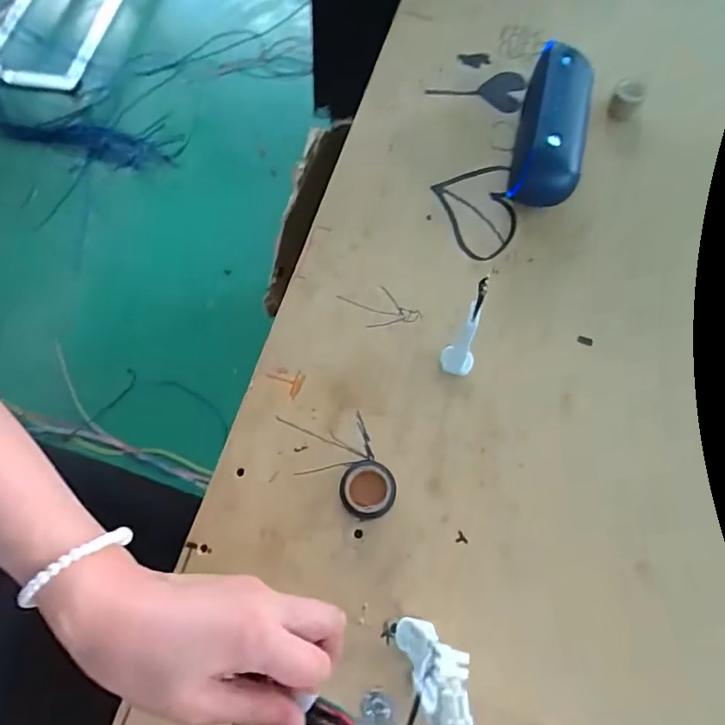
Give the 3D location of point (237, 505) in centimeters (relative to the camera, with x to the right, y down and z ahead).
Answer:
(-10.4, 11.9, 43.5)

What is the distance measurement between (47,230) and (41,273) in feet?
0.50

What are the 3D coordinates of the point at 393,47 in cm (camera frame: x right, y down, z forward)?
(3.5, -35.6, 59.5)

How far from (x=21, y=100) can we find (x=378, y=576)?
68.34 inches

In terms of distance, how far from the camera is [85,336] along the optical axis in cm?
137.2

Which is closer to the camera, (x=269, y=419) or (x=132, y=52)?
(x=269, y=419)

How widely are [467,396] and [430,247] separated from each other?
0.15 m

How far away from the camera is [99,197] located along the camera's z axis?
1.52 m

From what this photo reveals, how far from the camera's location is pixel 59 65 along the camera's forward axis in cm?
148.3

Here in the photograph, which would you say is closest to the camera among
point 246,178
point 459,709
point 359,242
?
point 459,709

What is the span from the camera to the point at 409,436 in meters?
0.46

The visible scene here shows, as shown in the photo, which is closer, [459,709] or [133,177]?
[459,709]

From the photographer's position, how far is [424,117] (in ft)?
1.91

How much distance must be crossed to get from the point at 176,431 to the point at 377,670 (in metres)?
1.11

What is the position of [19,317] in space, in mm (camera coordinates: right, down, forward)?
(-895, -118, 1373)

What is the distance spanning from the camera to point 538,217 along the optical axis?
533mm

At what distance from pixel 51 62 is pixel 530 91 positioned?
1494 mm

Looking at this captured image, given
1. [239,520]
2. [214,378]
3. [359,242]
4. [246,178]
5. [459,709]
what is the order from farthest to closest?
[246,178], [214,378], [359,242], [239,520], [459,709]

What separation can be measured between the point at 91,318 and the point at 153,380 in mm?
244

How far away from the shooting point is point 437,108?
23.28 inches

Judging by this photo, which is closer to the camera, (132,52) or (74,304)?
(74,304)

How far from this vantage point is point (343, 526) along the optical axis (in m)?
0.43

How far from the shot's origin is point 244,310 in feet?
4.69
